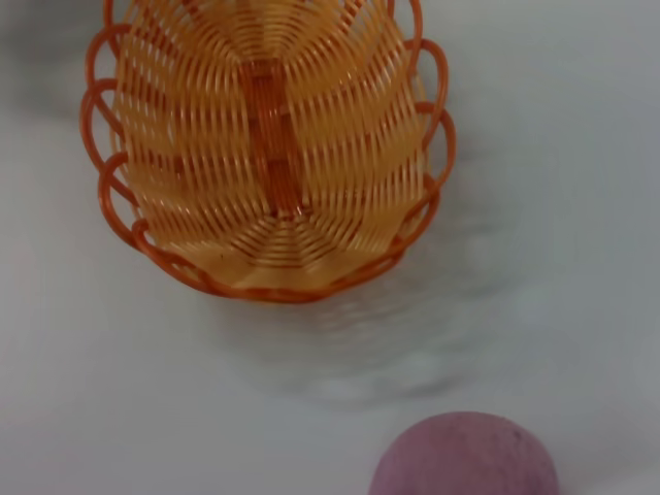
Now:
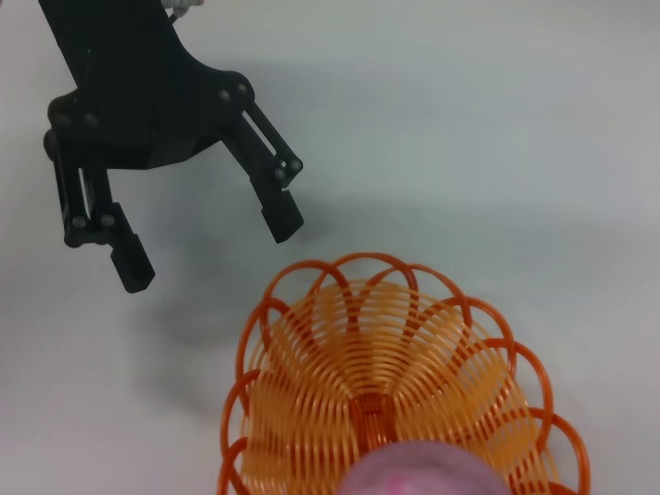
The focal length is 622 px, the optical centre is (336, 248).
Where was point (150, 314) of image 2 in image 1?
[24, 33]
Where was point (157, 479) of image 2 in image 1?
[62, 169]
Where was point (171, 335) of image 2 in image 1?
[50, 49]
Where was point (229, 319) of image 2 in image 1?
hidden
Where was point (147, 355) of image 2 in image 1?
[30, 70]
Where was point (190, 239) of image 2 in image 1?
out of view
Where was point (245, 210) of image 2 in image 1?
out of view
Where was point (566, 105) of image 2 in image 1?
out of view
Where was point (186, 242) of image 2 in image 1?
out of view
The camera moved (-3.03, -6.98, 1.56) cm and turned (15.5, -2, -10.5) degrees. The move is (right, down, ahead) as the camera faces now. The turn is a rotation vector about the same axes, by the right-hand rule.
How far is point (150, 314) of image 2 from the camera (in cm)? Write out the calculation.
Same point in image 1: (24, 33)
Lens distortion: small
Without the rotation = (24, 33) rotated by (-15.5, 2, 10.5) degrees = (95, 164)
Disparity in y = 164 - 314 = -150 px
Pixels from centre = 164 - 248 = -84 px
Depth = (focal length × move down - pixels from centre × move ahead) / disparity = (622 × (-6.98) - (-84) × 1.56) / (-150) = (-4341.56 - (-131.04)) / (-150) = -4210.52 / (-150) = 28.1 cm
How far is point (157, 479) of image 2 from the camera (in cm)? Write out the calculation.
Same point in image 1: (62, 169)
Lens distortion: small
Without the rotation = (62, 169) rotated by (-15.5, 2, 10.5) degrees = (93, 291)
Disparity in y = 291 - 479 = -188 px
Pixels from centre = 291 - 248 = 43 px
Depth = (focal length × move down - pixels from centre × move ahead) / disparity = (622 × (-6.98) - 43 × 1.56) / (-188) = (-4341.56 - 67.08) / (-188) = -4408.64 / (-188) = 23.5 cm
